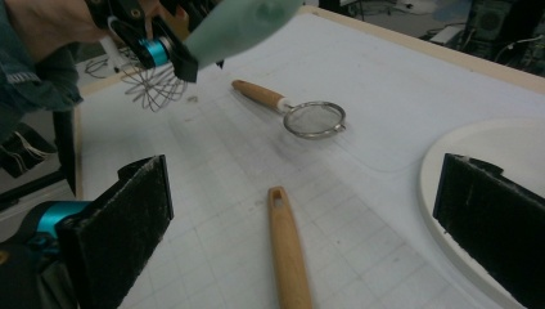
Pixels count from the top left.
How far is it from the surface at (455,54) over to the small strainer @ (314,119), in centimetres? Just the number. 27.1
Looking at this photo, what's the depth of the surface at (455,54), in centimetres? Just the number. 42.0
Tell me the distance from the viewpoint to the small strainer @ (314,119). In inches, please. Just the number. 12.8
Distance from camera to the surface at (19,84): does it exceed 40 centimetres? no
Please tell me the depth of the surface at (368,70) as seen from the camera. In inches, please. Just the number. 16.4
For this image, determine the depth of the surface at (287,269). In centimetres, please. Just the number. 20.0
